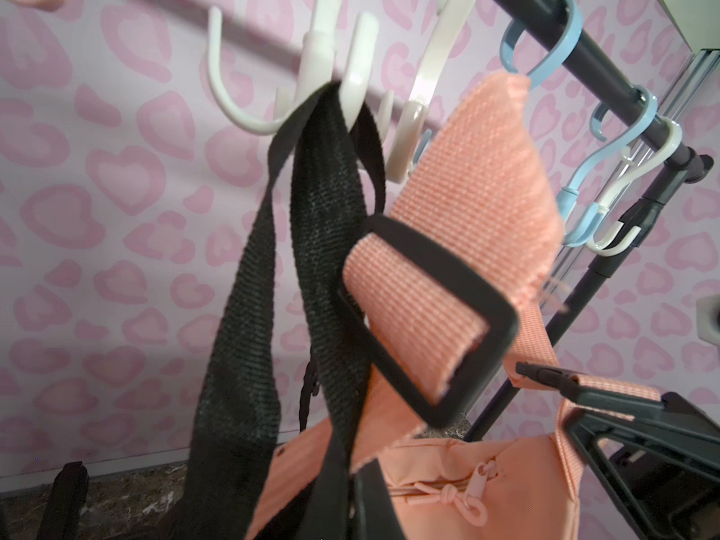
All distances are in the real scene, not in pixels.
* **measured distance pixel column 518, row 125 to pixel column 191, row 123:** 0.372 metres
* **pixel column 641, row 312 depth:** 0.667 metres
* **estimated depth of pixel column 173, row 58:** 0.303 metres
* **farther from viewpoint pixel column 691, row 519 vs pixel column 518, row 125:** pixel column 691, row 519
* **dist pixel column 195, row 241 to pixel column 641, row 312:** 0.875 metres
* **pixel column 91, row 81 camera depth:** 0.283 metres
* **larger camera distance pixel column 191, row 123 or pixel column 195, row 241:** pixel column 195, row 241
